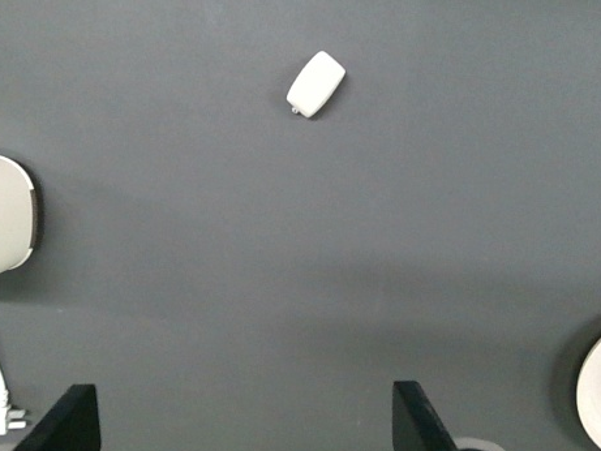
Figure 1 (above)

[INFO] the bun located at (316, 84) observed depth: 51 centimetres.
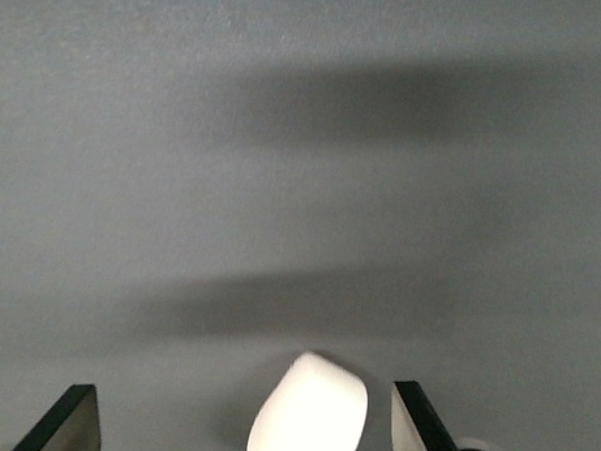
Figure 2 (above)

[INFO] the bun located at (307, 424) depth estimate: 22 centimetres.
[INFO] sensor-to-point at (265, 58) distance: 20 centimetres.
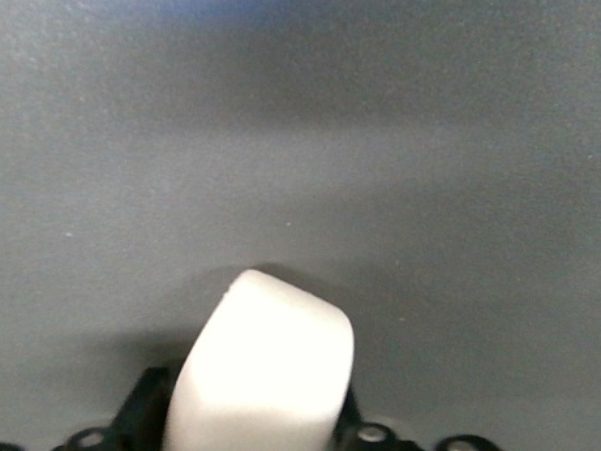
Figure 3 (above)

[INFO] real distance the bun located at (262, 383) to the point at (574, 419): 11 centimetres.
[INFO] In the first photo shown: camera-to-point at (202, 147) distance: 56 centimetres.
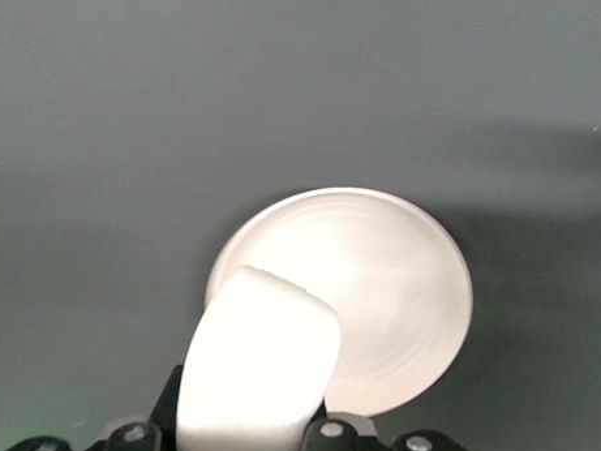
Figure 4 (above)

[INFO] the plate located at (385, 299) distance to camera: 40 centimetres.
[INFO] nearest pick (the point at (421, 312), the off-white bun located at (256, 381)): The off-white bun located at (256, 381).
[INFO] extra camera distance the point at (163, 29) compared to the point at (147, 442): 23 centimetres.
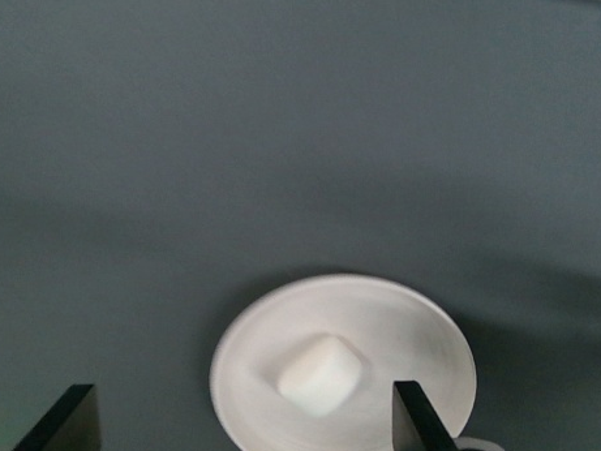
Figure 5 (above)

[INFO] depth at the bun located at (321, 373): 40 centimetres.
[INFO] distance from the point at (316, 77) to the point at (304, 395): 24 centimetres.
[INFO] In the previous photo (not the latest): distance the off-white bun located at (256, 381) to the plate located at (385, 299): 29 centimetres.
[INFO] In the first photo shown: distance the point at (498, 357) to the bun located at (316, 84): 37 centimetres.
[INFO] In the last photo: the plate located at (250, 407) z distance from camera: 40 centimetres.
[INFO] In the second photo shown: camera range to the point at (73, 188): 21 centimetres.
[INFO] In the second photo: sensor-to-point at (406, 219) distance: 22 centimetres.
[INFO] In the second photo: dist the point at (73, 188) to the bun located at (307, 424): 14 centimetres.
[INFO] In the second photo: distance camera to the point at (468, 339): 24 centimetres.
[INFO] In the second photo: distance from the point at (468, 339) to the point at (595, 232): 7 centimetres.
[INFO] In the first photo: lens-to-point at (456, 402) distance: 61 centimetres.
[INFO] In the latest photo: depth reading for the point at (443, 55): 31 centimetres.
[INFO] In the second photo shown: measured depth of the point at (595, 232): 22 centimetres.
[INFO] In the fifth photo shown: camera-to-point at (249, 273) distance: 37 centimetres.
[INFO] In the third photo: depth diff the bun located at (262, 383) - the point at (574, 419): -4 centimetres.
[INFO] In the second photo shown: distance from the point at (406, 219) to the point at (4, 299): 19 centimetres.
